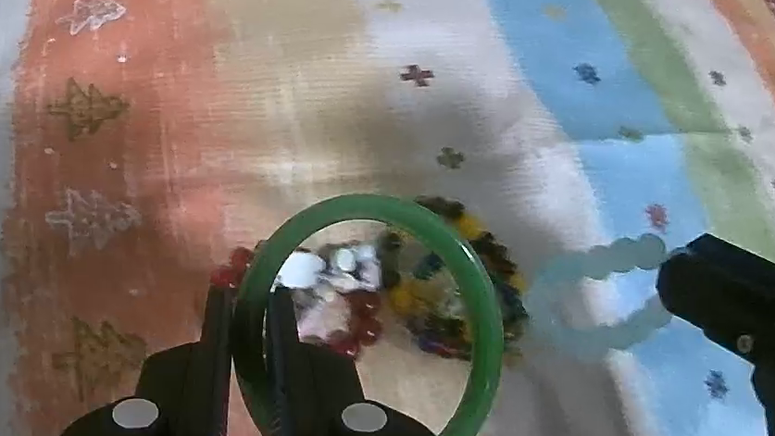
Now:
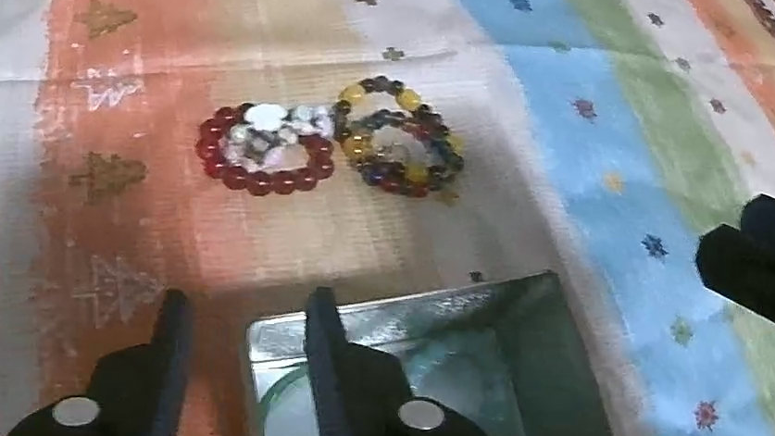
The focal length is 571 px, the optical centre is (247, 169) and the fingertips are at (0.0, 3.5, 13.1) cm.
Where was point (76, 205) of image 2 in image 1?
[62, 397]
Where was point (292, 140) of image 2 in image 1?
[330, 298]
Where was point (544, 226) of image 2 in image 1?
[613, 383]
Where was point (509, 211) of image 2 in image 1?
[577, 369]
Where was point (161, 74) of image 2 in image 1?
[160, 197]
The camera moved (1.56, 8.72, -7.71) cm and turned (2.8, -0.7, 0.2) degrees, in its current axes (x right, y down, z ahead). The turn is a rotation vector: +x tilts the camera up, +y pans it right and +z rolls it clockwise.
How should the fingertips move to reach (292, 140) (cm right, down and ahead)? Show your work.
Same point in image 1: (330, 298)
Lens distortion: small
With the camera's turn undone = (330, 298) rotated by (-2.8, 0.7, -0.2) degrees = (339, 328)
Disparity in y = 328 − 140 = 188 px
Pixels from centre = 328 − 169 = 159 px
Depth = (focal length × move down − pixels from centre × move ahead) / disparity = (571 × 8.72 − 159 × (-7.71)) / 188 = (4979.12 − (-1225.89)) / 188 = 6205.01 / 188 = 33.0 cm
Right of the camera = (x − centre x) × depth / focal length = (292 − 247) × 33.0 / 571 = 2.6 cm
Down from the camera = (y − centre y) × depth / focal length = (140 − 169) × 33.0 / 571 = -1.7 cm
Offset = (right, down, depth) − fingertips = (2.6, -1.7, 33.0) − (0.0, 3.5, 13.1) = (2.6, -5.2, 19.9) cm
Between the fingers? no
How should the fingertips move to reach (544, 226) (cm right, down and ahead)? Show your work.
Same point in image 1: (613, 383)
Lens distortion: too large to triangulate
Depth by eye ≈ 30.7 cm
Right of the camera ≈ 17.8 cm
Down from the camera ≈ 3.4 cm
Offset = (right, down, depth) − fingertips = (17.8, 3.4, 30.7) − (0.0, 3.5, 13.1) = (17.8, -0.1, 17.6) cm
Between the fingers? no
